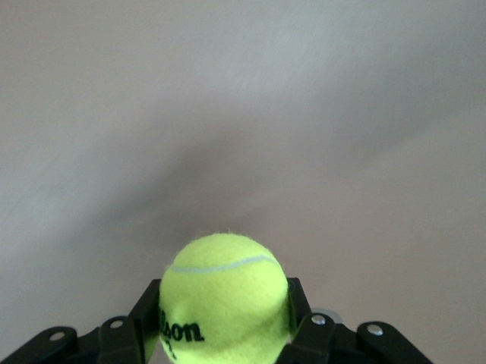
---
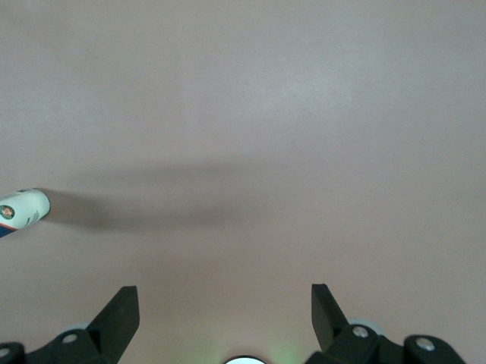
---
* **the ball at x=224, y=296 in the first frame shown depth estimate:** 11.2 centimeters.
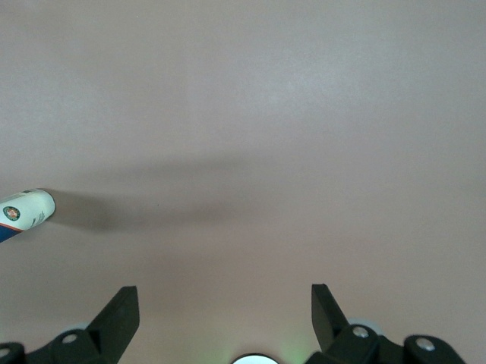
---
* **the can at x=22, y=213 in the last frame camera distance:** 53.7 centimeters.
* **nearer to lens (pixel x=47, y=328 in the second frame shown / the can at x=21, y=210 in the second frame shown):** The can at x=21, y=210 in the second frame shown.
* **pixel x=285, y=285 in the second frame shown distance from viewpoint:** 66.0 centimeters.
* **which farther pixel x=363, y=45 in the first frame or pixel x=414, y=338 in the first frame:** Pixel x=414, y=338 in the first frame.
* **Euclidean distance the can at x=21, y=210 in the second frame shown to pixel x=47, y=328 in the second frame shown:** 33.5 centimeters.
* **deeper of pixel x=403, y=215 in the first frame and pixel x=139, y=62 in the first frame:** Pixel x=403, y=215 in the first frame.
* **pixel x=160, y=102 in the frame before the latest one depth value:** 58.8 centimeters.
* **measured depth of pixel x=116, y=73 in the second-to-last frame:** 57.9 centimeters.
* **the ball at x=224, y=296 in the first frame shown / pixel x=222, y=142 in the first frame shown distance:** 20.6 centimeters.
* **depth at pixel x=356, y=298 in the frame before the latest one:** 66.1 centimeters.
